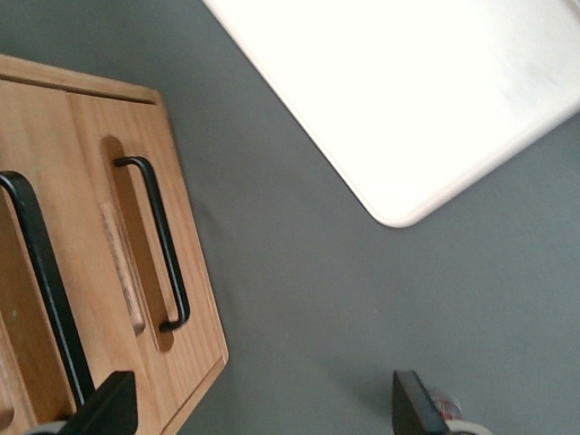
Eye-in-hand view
Q1. What's the straight distance from pixel 27,367 over to pixel 152,176? In mm, please. Leave out the unit.
A1. 189

Q2. Which is farther out, pixel 152,176 or pixel 429,163?
A2. pixel 429,163

Q3. Give me the range from the camera to pixel 14,424. In mm, please. Leave out the unit.
A3. 244

